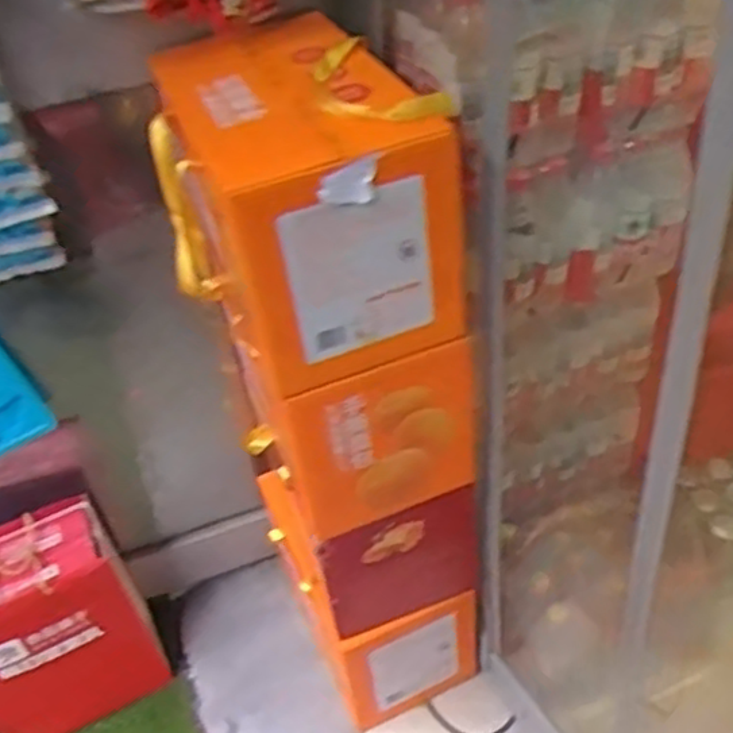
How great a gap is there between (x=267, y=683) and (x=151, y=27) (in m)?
1.199

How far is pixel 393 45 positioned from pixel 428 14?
0.315 feet

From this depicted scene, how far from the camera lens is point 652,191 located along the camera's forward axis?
3.856 ft

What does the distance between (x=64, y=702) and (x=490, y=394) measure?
3.651 ft

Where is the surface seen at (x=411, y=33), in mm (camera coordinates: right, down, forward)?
(55, -413, 1049)

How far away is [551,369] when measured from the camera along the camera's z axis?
131.4cm

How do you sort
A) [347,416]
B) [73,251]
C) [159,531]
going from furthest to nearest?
[159,531] > [73,251] > [347,416]

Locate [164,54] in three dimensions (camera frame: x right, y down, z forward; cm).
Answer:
(-24.8, -38.3, 104.3)

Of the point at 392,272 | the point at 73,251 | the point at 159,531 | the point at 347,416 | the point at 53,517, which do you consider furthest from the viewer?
the point at 159,531

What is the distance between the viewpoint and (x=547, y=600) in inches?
55.78

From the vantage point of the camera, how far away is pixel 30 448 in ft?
5.358

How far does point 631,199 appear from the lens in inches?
45.99

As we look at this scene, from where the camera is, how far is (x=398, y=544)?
4.058 feet

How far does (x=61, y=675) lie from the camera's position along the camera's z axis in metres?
1.573

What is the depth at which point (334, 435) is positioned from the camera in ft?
3.342

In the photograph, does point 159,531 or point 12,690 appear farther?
point 159,531

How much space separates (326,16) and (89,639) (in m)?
1.130

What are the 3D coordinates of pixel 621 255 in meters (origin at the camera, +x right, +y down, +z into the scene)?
(0.366, -0.159, 1.211)

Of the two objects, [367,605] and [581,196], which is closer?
[581,196]

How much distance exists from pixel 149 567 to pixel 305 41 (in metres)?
1.160

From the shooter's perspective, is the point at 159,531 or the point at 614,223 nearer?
the point at 614,223

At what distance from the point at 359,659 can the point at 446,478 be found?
1.339 ft

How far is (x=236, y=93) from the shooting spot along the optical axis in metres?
0.941
